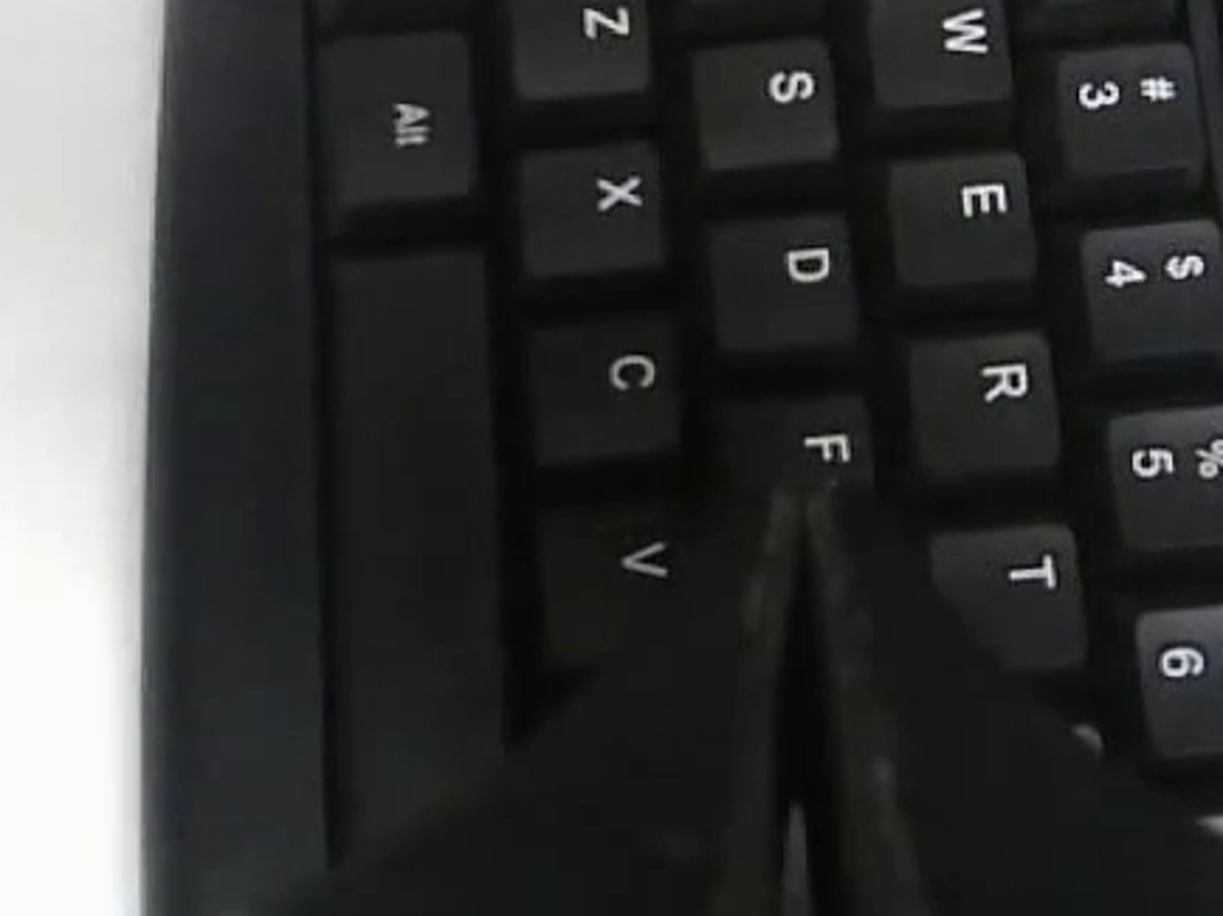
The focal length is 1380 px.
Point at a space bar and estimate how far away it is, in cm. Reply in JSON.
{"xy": [410, 582], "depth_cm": 13.8}
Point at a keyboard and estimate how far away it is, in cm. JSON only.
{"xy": [911, 77], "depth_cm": 14.6}
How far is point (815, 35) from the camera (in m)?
0.149
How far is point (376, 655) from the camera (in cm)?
13.7
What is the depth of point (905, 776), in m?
0.071
